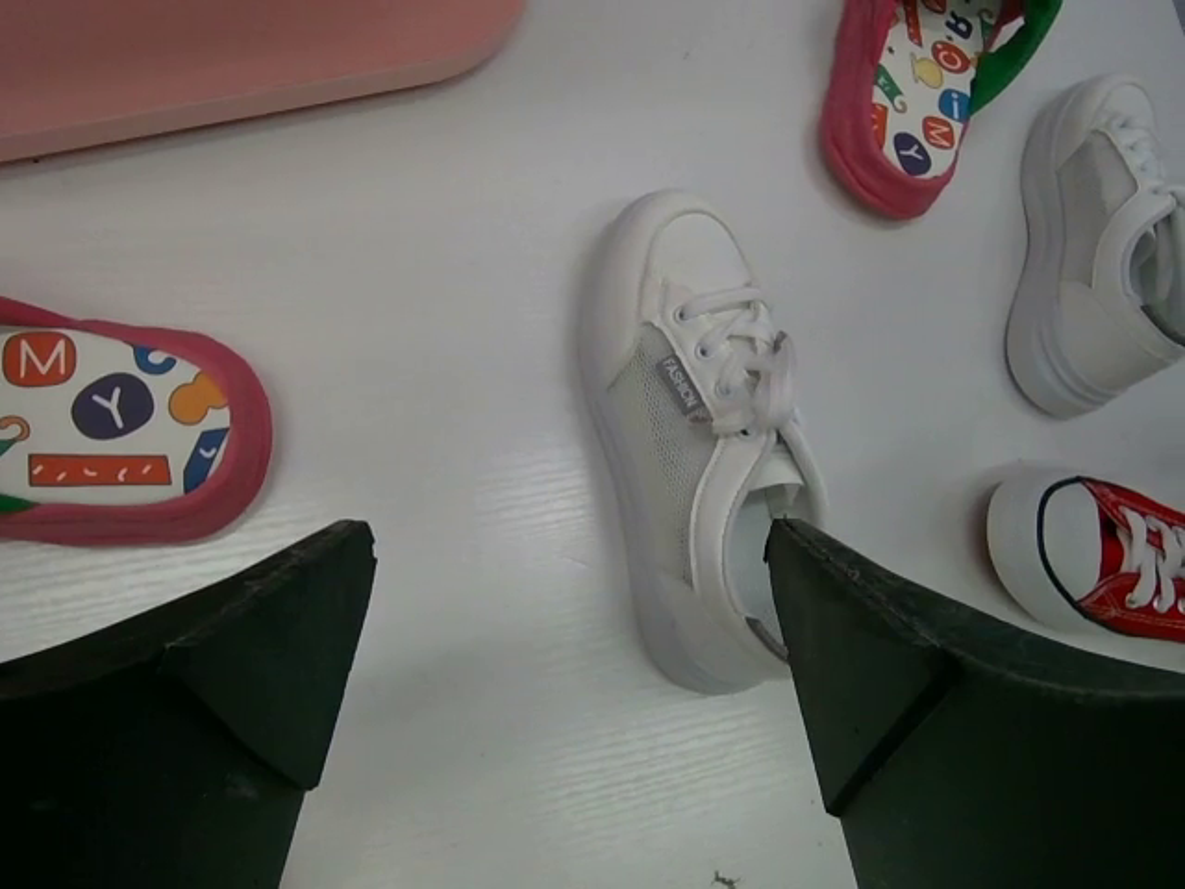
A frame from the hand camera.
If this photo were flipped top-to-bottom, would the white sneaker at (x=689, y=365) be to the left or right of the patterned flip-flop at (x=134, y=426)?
Right.
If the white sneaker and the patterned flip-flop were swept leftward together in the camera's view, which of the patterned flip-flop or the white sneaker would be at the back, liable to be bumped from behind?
The white sneaker.
